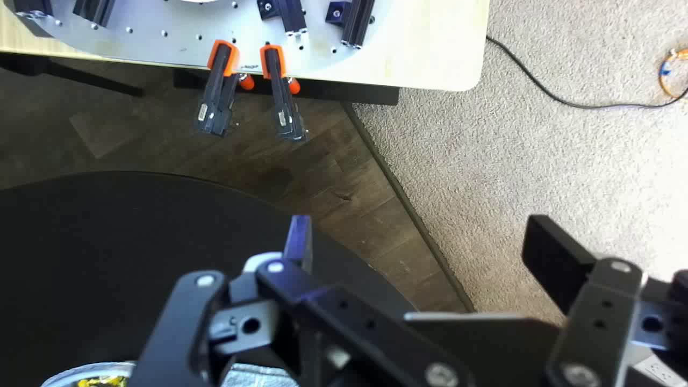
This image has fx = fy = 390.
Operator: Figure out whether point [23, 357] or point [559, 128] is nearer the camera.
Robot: point [23, 357]
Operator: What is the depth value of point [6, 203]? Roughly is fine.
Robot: 0.52 m
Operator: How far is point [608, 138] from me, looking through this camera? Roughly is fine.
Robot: 1.13 m
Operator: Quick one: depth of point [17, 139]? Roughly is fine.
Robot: 1.18 m
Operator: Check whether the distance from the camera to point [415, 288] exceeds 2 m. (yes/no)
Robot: no
